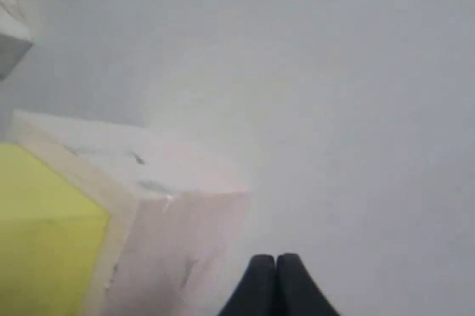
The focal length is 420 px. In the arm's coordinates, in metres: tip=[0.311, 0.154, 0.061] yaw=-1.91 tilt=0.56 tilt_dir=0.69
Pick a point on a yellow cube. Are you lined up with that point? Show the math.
Yellow cube: at (53, 226)
Spot straight below the gripper: (353, 233)
Gap right in the image ≈ -0.072 m
Gap up in the image ≈ 0.013 m
Image right, in the arm's axes = (cos(yaw), sin(yaw)) = (cos(-1.91), sin(-1.91)) = (-0.333, -0.943)
Image up, in the arm's axes = (-sin(yaw), cos(yaw)) = (0.943, -0.333)
Move = gap right * image right + gap up * image up = -0.072 * (-0.333, -0.943) + 0.013 * (0.943, -0.333) = (0.036, 0.064) m
Target = tip + move = (0.311, 0.154) + (0.036, 0.064) = (0.347, 0.218) m
Distance to move = sqrt(0.036^2 + 0.064^2) = 0.073 m
Lined up (within 0.02 m)? 0.073 >= 0.02, so no
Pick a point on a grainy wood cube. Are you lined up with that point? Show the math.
Grainy wood cube: at (176, 202)
Spot straight below the gripper: (353, 233)
Gap right in the image ≈ -0.057 m
Gap up in the image ≈ 0.016 m
Image right, in the arm's axes = (cos(yaw), sin(yaw)) = (cos(-1.91), sin(-1.91)) = (-0.333, -0.943)
Image up, in the arm's axes = (-sin(yaw), cos(yaw)) = (0.943, -0.333)
Move = gap right * image right + gap up * image up = -0.057 * (-0.333, -0.943) + 0.016 * (0.943, -0.333) = (0.034, 0.048) m
Target = tip + move = (0.311, 0.154) + (0.034, 0.048) = (0.345, 0.202) m
Distance to move = sqrt(0.034^2 + 0.048^2) = 0.059 m
Lined up (within 0.02 m)? 0.059 >= 0.02, so no
